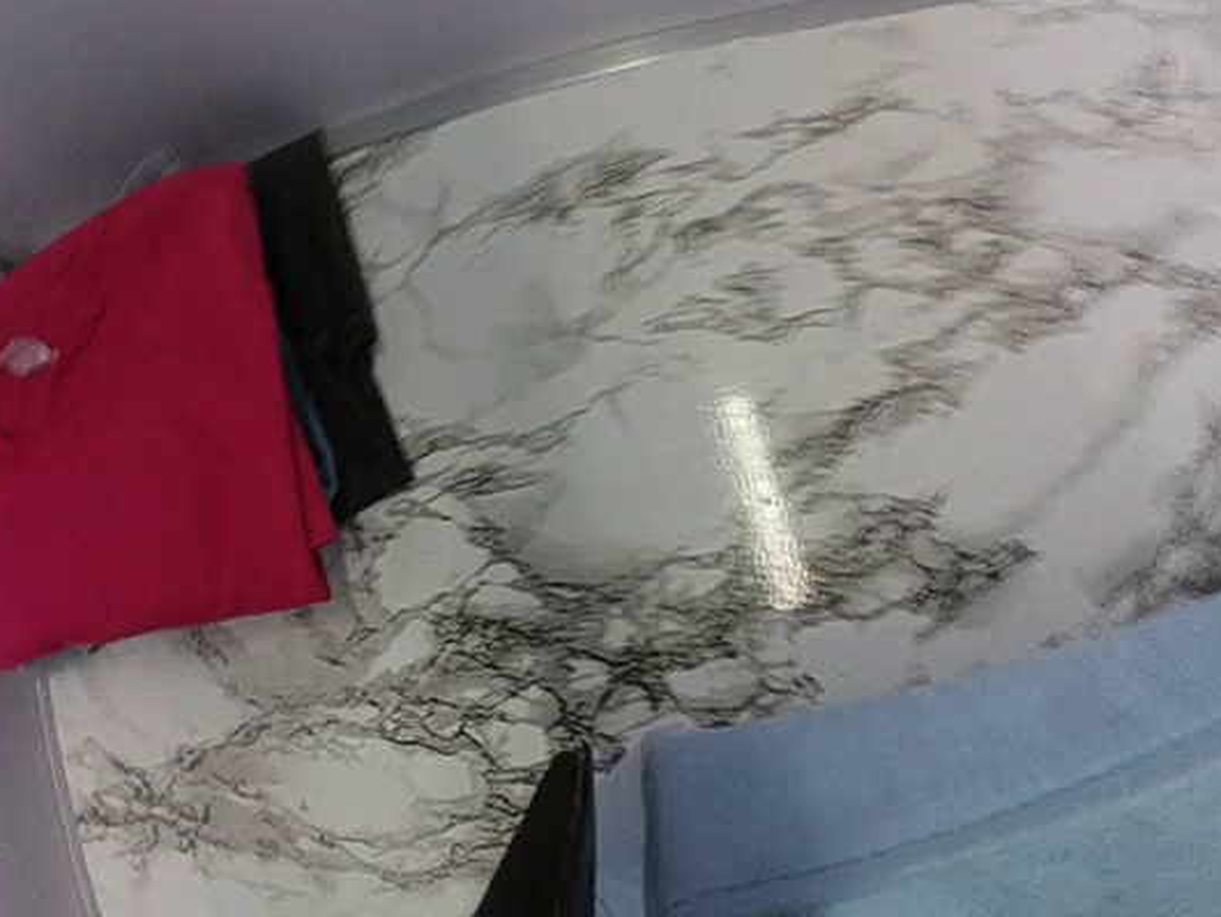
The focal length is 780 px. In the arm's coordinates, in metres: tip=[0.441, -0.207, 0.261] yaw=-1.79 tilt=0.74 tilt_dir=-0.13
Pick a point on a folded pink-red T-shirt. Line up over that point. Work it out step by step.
Folded pink-red T-shirt: pixel (97, 411)
Where the gripper would land: (675, 667)
Gap right in the picture: about -0.269 m
Gap up in the picture: about 0.108 m
Picture right, in the arm's axes = (cos(yaw), sin(yaw)) = (cos(-1.79), sin(-1.79)) = (-0.217, -0.976)
Picture up, in the arm's axes = (-sin(yaw), cos(yaw)) = (0.976, -0.217)
Move = gap right * picture right + gap up * picture up = -0.269 * (-0.217, -0.976) + 0.108 * (0.976, -0.217) = (0.164, 0.239) m
Target = tip + move = (0.441, -0.207) + (0.164, 0.239) = (0.605, 0.032) m
Length of the move = sqrt(0.164^2 + 0.239^2) = 0.290 m
Already lined up (within 0.02 m)? 0.290 >= 0.02, so no
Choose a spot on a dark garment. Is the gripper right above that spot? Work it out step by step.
Dark garment: pixel (330, 319)
Where the gripper would land: (675, 667)
Gap right in the picture: about -0.165 m
Gap up in the picture: about 0.166 m
Picture right, in the arm's axes = (cos(yaw), sin(yaw)) = (cos(-1.79), sin(-1.79)) = (-0.217, -0.976)
Picture up, in the arm's axes = (-sin(yaw), cos(yaw)) = (0.976, -0.217)
Move = gap right * picture right + gap up * picture up = -0.165 * (-0.217, -0.976) + 0.166 * (0.976, -0.217) = (0.198, 0.125) m
Target = tip + move = (0.441, -0.207) + (0.198, 0.125) = (0.639, -0.082) m
Length of the move = sqrt(0.198^2 + 0.125^2) = 0.234 m
Lined up (within 0.02 m)? 0.234 >= 0.02, so no
